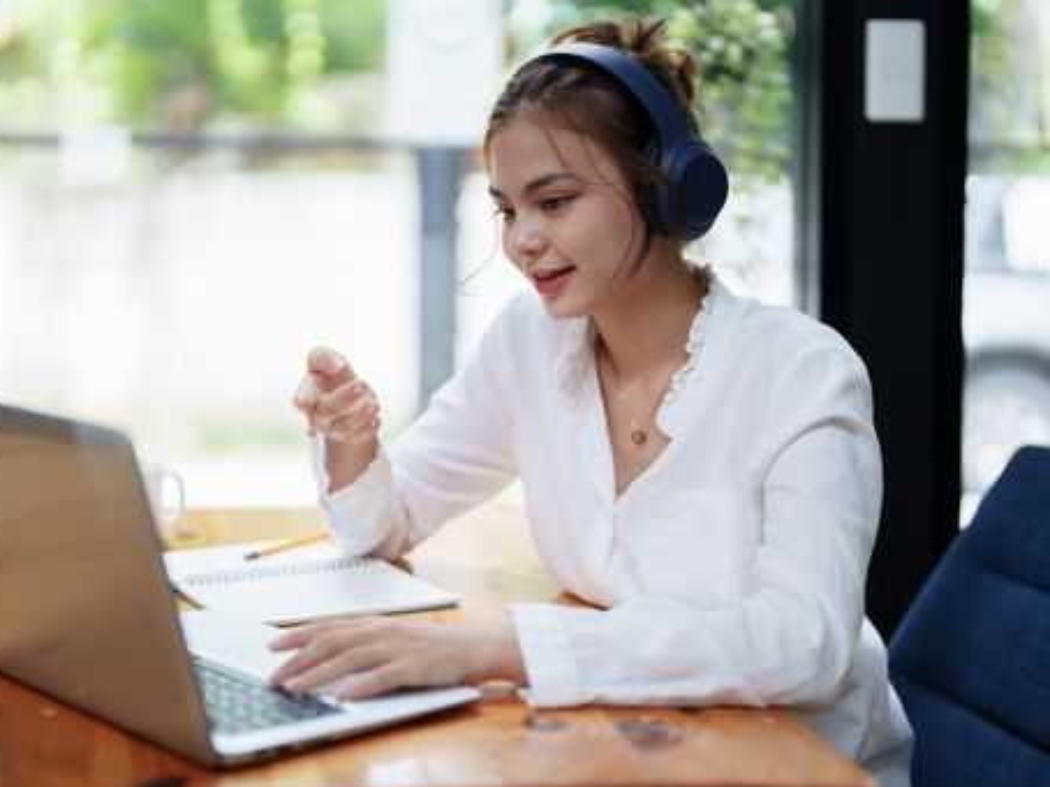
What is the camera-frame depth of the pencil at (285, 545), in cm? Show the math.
Edges: (243, 558), (327, 534)
Real span across the line of sight ~ 9.4 cm
Span in the image = sqrt((327 - 243)**2 + (558 - 534)**2) = 87 px
Focal length ~ 1590 px
Distance = focal length * real span / span in the image = 1590 * 9.4 / 87 = 171.8 cm
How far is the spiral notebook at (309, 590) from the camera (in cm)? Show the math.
Edges: (180, 595), (441, 588)
Real span across the line of sight ~ 25.1 cm
Span in the image = sqrt((441 - 180)**2 + (595 - 588)**2) = 261 px
Distance = focal length * real span / span in the image = 1590 * 25.1 / 261 = 152.9 cm
